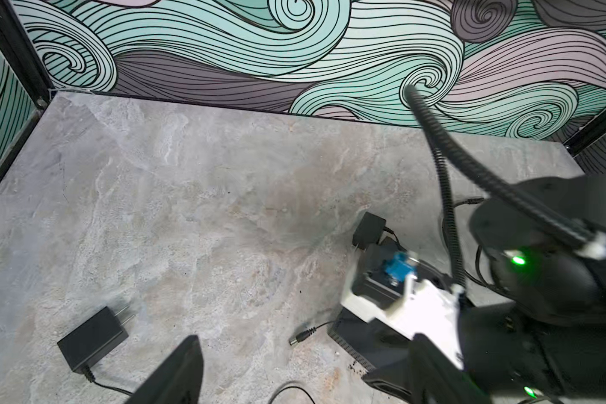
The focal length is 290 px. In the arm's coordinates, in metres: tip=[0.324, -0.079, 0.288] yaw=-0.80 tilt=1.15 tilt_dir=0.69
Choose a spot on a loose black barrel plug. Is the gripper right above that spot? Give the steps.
Loose black barrel plug: pixel (300, 337)
Spot straight below the gripper: (252, 403)
Gap right in the image: about 0.051 m
Gap up in the image: about 0.061 m
Image right, in the arm's axes = (cos(yaw), sin(yaw)) = (cos(-0.80), sin(-0.80)) = (0.697, -0.717)
Image up, in the arm's axes = (-sin(yaw), cos(yaw)) = (0.717, 0.697)
Move = gap right * image right + gap up * image up = 0.051 * (0.697, -0.717) + 0.061 * (0.717, 0.697) = (0.079, 0.006) m
Goal = tip + move = (0.324, -0.079) + (0.079, 0.006) = (0.403, -0.073) m
Distance to move = sqrt(0.079^2 + 0.006^2) = 0.079 m
Lined up (within 0.02 m)? 0.079 >= 0.02, so no
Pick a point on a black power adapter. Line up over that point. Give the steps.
Black power adapter: pixel (92, 337)
Spot straight below the gripper: (252, 403)
Gap right in the image: about -0.169 m
Gap up in the image: about 0.050 m
Image right, in the arm's axes = (cos(yaw), sin(yaw)) = (cos(-0.80), sin(-0.80)) = (0.697, -0.717)
Image up, in the arm's axes = (-sin(yaw), cos(yaw)) = (0.717, 0.697)
Move = gap right * image right + gap up * image up = -0.169 * (0.697, -0.717) + 0.050 * (0.717, 0.697) = (-0.082, 0.156) m
Goal = tip + move = (0.324, -0.079) + (-0.082, 0.156) = (0.242, 0.077) m
Distance to move = sqrt((-0.082)^2 + 0.156^2) = 0.176 m
Lined up before the move (within 0.02 m)? 0.176 >= 0.02, so no
